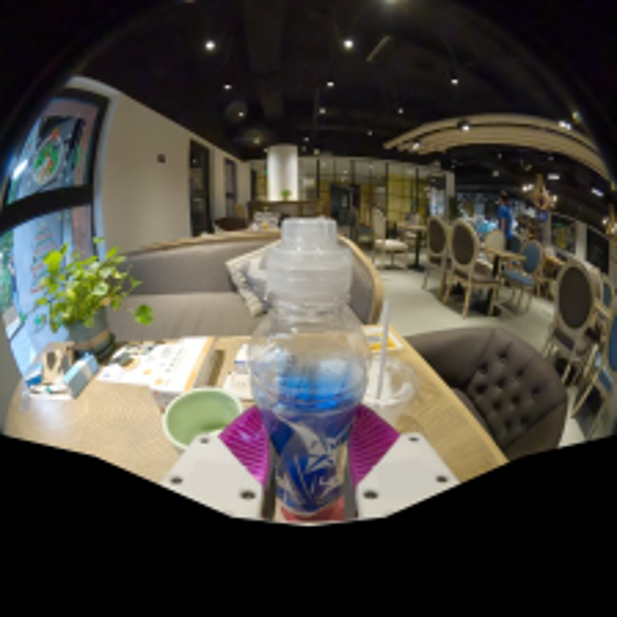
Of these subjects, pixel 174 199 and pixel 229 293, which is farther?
pixel 174 199

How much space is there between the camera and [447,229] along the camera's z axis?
90.28 inches

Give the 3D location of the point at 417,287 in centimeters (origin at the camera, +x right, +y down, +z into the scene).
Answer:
(148.7, -26.8, 310.5)

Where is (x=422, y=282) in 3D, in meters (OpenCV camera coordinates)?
(1.694, -0.373, 3.331)

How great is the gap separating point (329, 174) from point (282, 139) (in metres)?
1.619

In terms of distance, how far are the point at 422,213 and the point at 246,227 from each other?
498.8 centimetres

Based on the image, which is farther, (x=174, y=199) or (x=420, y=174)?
(x=420, y=174)

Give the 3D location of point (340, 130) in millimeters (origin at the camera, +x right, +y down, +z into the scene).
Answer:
(712, -4165, 4516)

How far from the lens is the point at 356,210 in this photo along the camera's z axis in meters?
5.750

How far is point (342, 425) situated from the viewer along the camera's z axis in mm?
95

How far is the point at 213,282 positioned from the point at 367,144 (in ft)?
18.419

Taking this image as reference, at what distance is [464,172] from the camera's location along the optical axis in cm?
495.2

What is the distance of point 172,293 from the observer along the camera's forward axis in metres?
1.377

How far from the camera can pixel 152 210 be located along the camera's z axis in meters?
2.061

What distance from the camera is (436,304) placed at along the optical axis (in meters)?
2.583

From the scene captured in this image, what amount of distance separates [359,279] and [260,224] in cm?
263.5

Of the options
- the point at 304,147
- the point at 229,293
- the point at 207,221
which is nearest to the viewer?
the point at 229,293

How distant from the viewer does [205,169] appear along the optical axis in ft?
11.324

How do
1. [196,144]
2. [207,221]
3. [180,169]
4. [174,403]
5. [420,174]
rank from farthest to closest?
1. [420,174]
2. [207,221]
3. [196,144]
4. [180,169]
5. [174,403]

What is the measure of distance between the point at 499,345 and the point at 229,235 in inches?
61.76

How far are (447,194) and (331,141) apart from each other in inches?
131.79

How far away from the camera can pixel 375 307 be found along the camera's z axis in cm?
102.1

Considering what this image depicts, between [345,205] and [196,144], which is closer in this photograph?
[196,144]
